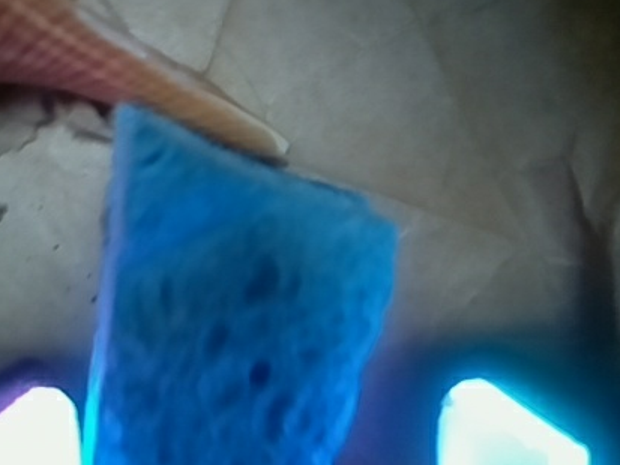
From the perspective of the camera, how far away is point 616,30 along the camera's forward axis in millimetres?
92

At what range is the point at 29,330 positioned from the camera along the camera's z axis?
6.3 centimetres

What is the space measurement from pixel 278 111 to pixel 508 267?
0.161 ft

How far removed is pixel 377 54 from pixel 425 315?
0.043 m

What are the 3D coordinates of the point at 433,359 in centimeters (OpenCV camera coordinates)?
(2.0, 2.1, 8.4)

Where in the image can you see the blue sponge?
[236, 357]

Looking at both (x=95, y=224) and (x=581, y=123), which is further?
(x=581, y=123)

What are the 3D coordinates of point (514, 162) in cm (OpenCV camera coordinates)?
(3.6, -1.2, 9.0)

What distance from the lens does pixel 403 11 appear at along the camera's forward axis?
81mm

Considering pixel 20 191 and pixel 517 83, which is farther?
pixel 517 83

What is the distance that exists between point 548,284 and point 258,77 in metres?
0.063

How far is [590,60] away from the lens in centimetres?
9.1

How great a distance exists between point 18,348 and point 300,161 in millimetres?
48

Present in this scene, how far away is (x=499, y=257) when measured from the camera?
0.294ft

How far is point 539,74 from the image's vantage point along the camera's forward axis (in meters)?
0.090

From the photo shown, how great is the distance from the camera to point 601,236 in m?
0.095

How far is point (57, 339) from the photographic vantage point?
0.212 feet
